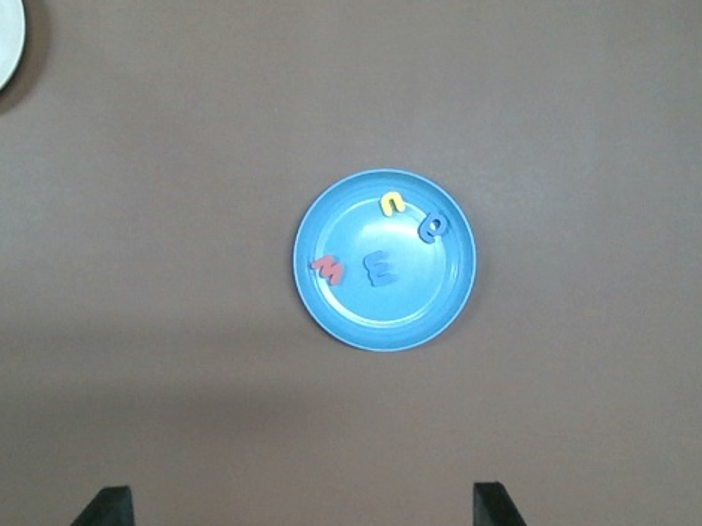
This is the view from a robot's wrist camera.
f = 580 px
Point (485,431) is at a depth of 65.7 cm.
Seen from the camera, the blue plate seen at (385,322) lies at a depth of 64.6 cm.
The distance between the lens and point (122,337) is 65.6 cm.
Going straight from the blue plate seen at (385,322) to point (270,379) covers 14.7 cm.
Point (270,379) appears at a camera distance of 65.6 cm.
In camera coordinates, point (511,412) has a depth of 65.6 cm.
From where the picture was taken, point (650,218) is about 64.9 cm away.
